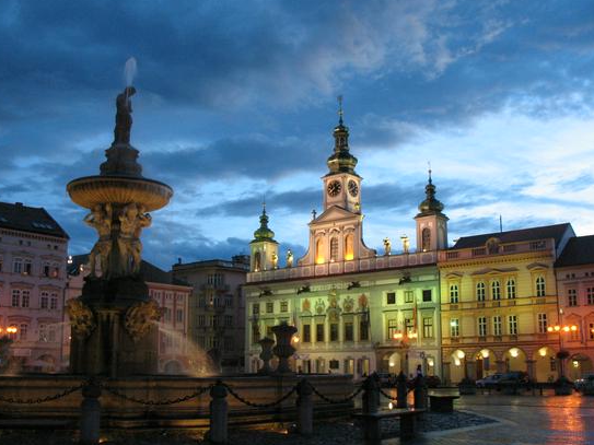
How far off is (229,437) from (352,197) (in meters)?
56.8

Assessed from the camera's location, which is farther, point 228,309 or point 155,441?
point 228,309

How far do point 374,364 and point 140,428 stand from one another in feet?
163

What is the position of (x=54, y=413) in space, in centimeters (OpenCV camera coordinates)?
(-504, 397, 1635)

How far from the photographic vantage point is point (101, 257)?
20857 mm

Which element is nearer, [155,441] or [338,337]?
[155,441]

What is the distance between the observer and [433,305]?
61.8m

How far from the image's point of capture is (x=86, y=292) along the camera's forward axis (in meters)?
20.1

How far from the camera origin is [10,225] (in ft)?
194

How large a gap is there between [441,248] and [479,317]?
7.25 metres

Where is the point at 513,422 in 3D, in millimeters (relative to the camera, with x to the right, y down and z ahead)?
(5433, 5022, 19710)

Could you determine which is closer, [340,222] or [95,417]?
[95,417]

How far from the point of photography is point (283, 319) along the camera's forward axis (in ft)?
231

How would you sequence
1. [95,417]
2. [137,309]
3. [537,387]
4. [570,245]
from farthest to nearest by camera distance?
1. [570,245]
2. [537,387]
3. [137,309]
4. [95,417]

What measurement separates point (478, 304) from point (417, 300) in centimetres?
537

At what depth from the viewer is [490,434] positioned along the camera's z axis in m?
16.6

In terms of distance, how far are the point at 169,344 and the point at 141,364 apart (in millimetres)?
49791

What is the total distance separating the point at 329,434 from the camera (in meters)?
16.5

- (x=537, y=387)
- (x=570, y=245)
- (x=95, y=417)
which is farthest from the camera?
(x=570, y=245)

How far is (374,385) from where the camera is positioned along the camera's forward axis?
18130 millimetres

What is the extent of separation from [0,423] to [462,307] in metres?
50.6

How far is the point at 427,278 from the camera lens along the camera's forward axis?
62.6m

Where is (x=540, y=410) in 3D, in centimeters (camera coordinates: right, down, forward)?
(771, 595, 2483)
